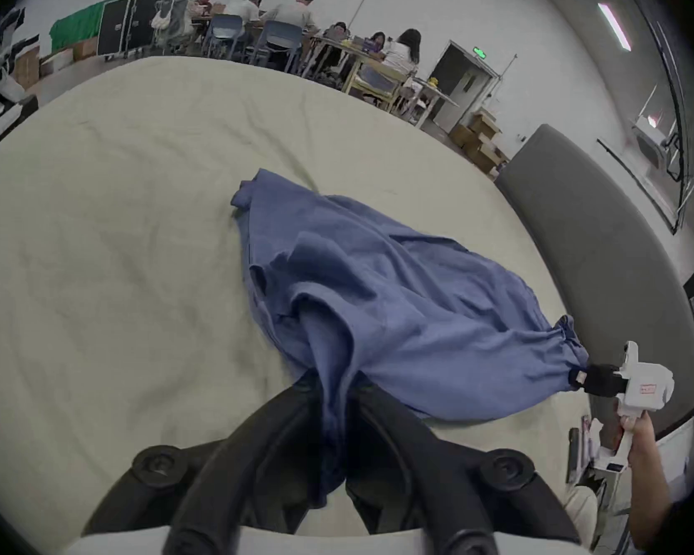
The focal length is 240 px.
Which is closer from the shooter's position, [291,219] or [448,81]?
[291,219]

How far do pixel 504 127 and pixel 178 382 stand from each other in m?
7.781

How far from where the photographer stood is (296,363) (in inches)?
6.65

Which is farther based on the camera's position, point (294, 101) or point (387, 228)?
point (294, 101)

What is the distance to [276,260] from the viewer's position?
18.0cm

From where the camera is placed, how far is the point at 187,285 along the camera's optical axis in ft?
0.604

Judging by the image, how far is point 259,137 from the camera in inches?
14.05

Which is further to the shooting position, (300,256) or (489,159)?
(489,159)

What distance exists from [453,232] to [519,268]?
310mm

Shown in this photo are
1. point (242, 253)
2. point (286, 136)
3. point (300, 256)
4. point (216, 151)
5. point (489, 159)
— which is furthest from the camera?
point (489, 159)

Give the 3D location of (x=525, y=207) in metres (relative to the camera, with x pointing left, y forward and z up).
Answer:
(-0.892, 0.931, 0.339)

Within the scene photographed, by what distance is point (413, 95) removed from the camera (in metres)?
2.681

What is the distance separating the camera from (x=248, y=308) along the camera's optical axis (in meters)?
0.202

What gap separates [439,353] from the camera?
0.197 metres

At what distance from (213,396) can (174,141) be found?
1.222 ft

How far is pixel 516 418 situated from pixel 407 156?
0.683m

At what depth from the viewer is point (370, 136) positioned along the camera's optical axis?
58.4 cm

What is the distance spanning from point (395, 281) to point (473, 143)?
5828mm

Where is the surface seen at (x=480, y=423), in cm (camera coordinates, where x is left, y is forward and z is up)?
(-17.6, 24.0, -19.0)

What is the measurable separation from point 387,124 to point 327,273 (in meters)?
0.837

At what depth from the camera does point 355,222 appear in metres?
0.237

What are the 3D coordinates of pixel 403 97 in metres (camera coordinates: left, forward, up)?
(-0.883, 2.801, 2.689)

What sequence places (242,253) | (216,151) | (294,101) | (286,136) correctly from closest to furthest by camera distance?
(242,253) → (216,151) → (286,136) → (294,101)
